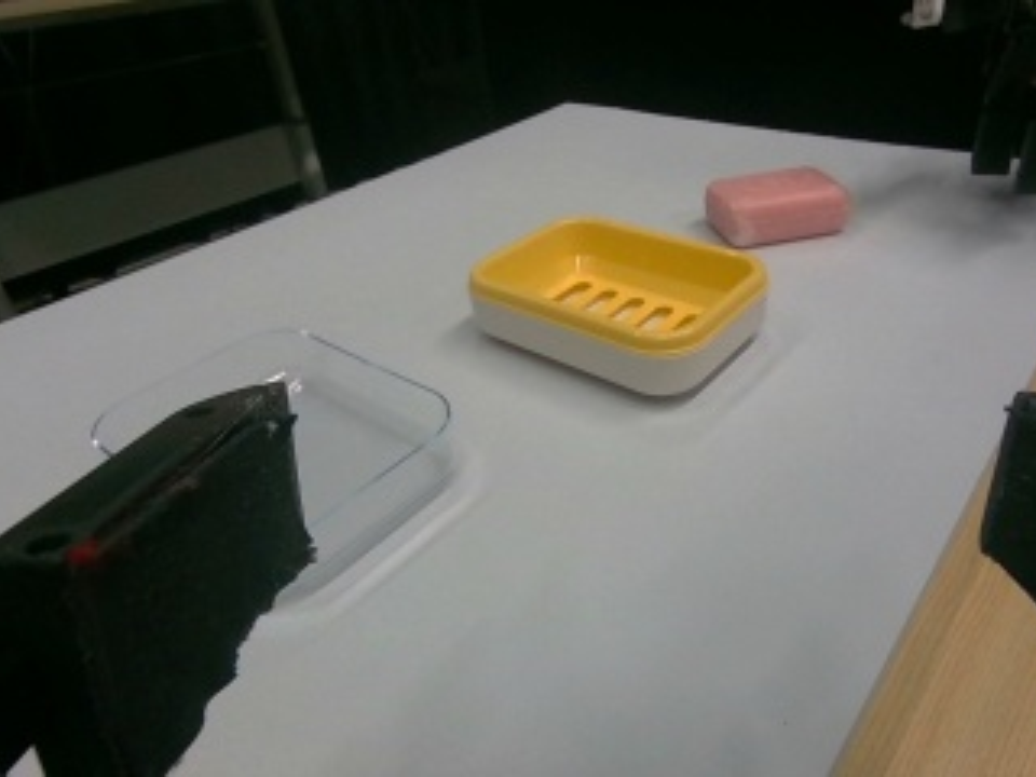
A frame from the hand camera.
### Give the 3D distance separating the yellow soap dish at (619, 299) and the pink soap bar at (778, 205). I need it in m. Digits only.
0.125

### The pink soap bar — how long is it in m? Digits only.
0.086

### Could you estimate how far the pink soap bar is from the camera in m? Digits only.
0.416

